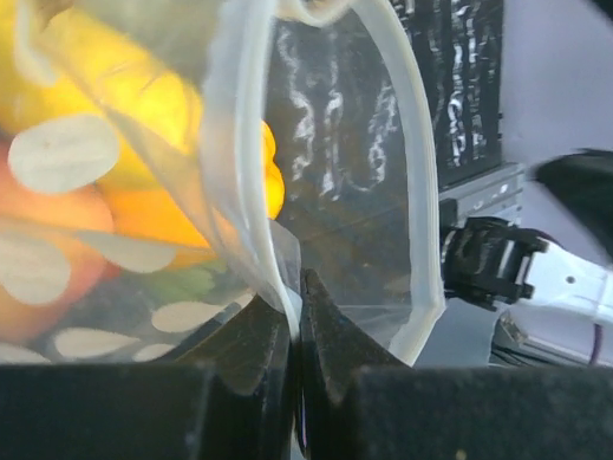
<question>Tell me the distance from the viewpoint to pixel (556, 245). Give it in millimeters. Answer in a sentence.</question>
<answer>Pixel (556, 245) sits about 480mm away.</answer>
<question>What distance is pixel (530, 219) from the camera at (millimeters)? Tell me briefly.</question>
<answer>About 800mm.</answer>
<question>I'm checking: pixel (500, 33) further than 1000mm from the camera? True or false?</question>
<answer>false</answer>
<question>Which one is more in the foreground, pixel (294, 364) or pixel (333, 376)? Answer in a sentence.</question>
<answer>Pixel (333, 376) is nearer the lens.</answer>
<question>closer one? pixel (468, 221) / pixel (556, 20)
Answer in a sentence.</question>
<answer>Pixel (468, 221) sits closer.</answer>
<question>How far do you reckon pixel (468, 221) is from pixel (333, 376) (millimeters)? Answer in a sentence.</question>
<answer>It comes to 483mm.</answer>
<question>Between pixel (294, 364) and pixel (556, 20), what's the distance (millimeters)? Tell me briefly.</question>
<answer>Estimated: 736mm.</answer>
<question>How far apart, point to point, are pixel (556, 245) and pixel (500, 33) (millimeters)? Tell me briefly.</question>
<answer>Around 335mm.</answer>
